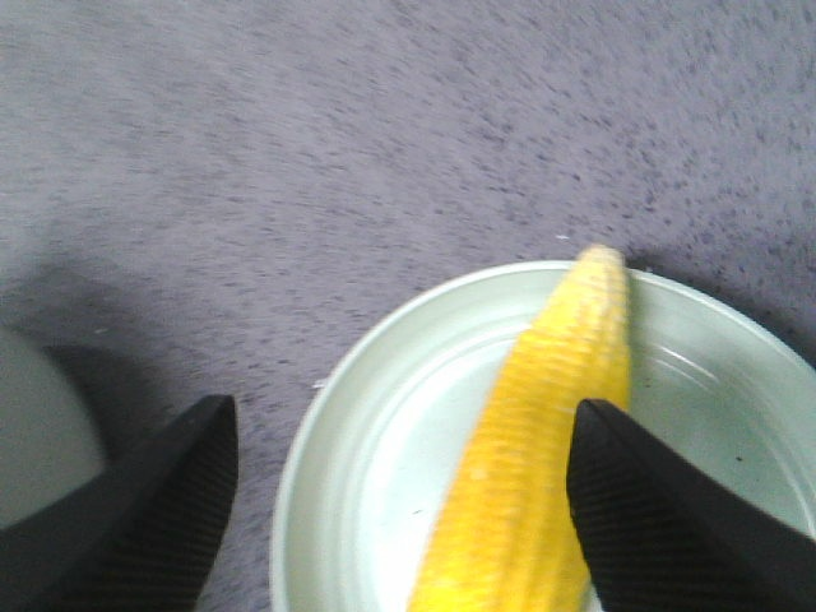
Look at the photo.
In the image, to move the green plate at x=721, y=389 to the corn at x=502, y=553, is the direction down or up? down
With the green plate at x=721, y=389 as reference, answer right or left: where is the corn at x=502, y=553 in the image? left
